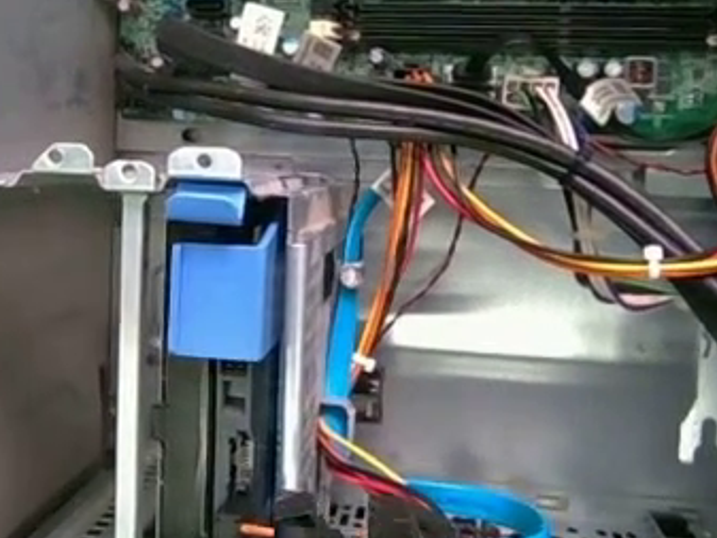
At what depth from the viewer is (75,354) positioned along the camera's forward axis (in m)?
0.314

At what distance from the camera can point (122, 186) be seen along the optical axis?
0.191 meters

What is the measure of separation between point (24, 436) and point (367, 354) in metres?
0.115

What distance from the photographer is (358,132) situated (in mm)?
256

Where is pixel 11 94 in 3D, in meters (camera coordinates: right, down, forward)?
(-0.109, -0.055, 0.254)

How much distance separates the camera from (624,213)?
0.824 feet

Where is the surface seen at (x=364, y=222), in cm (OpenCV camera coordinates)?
(0.2, -1.7, 29.8)

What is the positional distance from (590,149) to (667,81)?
2.98 inches

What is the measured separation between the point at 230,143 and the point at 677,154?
17.2 cm

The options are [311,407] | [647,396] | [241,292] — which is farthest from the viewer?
[647,396]

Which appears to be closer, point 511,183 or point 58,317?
point 58,317

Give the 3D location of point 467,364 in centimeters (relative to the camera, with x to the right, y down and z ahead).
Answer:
(4.3, 3.8, 34.8)

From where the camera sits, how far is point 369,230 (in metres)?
0.301

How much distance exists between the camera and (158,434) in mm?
201

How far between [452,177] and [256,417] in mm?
103

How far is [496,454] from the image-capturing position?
351 millimetres

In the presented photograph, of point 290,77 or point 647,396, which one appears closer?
point 290,77

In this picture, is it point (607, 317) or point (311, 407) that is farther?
point (607, 317)

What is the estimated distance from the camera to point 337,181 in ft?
1.067

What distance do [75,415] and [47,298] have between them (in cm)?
5.0

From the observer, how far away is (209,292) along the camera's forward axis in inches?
7.51

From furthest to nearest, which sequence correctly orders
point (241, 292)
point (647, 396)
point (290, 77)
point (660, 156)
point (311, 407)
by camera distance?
point (647, 396)
point (660, 156)
point (290, 77)
point (311, 407)
point (241, 292)
